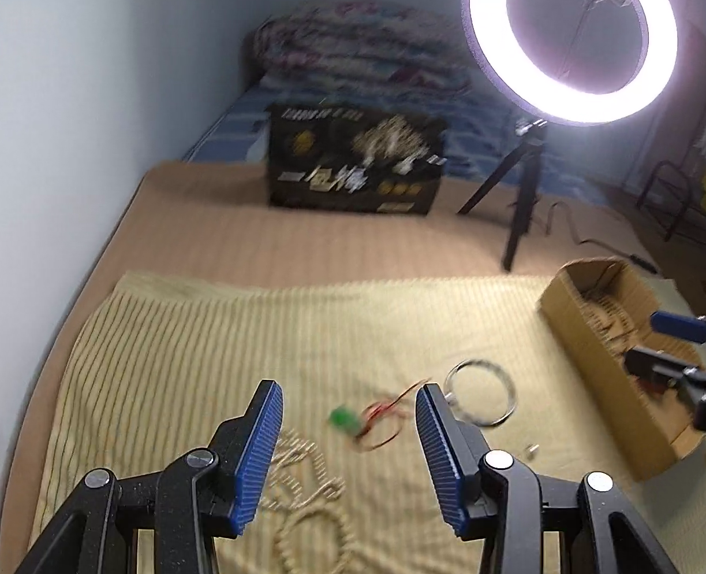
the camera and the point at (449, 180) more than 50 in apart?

no

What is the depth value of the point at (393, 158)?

That's 0.448 m.

